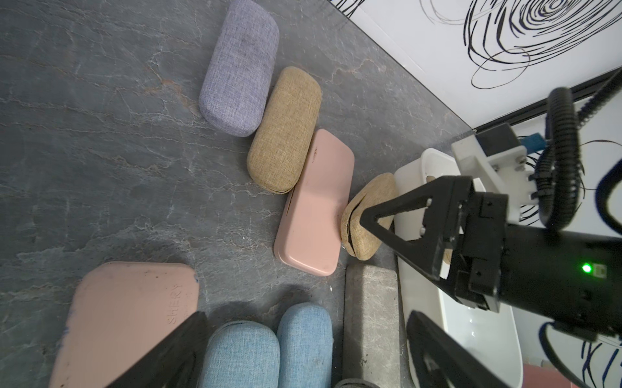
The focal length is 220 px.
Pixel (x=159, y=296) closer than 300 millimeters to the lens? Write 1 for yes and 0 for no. 1
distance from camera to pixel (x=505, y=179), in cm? I'd say 18.6 centimeters.
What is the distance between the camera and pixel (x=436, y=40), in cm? Maybe 50.1 centimeters.
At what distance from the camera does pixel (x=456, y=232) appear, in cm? 14.4 centimeters from the camera.
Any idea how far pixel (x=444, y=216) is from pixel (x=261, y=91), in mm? 199 millimeters or so.
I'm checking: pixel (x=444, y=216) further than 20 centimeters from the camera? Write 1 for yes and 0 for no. 0
